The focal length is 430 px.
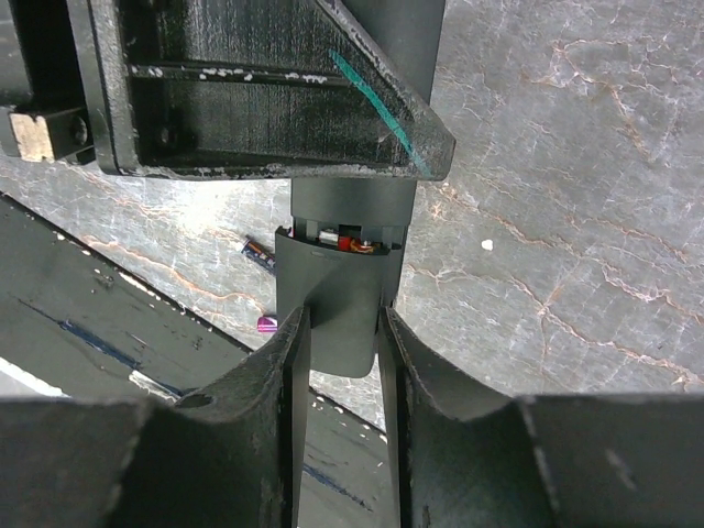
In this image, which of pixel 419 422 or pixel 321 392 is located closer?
pixel 419 422

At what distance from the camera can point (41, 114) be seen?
0.272 feet

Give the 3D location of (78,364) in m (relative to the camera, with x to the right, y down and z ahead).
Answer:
(-0.197, 0.073, 0.310)

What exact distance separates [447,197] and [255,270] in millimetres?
127

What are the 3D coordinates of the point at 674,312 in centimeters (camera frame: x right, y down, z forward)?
(19.9, 3.0, 26.1)

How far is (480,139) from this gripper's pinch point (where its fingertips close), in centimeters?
14.7

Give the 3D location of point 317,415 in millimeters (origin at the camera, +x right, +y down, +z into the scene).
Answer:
(-23, 108, 308)

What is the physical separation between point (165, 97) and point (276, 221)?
0.164m

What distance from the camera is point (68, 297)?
294 mm

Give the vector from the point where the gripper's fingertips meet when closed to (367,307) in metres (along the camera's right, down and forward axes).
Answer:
(0.008, -0.004, -0.006)

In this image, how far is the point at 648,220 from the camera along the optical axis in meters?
0.245

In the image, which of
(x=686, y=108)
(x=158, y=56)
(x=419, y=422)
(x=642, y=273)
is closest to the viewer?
(x=419, y=422)

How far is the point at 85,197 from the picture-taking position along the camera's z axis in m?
0.271

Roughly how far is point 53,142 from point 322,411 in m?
0.259

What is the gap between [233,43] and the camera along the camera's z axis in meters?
0.100

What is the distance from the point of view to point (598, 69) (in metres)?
0.223

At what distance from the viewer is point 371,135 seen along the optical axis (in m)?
0.111

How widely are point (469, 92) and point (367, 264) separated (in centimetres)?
14.6

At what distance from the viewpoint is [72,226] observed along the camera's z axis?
278mm

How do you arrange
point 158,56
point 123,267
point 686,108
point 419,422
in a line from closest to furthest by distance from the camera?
point 419,422 < point 158,56 < point 686,108 < point 123,267

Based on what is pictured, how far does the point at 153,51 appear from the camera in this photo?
96mm

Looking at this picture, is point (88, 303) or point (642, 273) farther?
point (88, 303)

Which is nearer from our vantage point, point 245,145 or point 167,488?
point 167,488

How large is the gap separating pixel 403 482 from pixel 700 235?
258 millimetres

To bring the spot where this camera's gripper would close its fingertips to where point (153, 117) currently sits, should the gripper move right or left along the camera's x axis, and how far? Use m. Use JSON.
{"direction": "left", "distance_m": 0.043}

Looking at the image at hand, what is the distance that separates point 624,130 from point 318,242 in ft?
0.640

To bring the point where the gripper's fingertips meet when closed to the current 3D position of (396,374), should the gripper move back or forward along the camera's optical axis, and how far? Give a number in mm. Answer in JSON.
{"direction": "back", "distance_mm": 58}
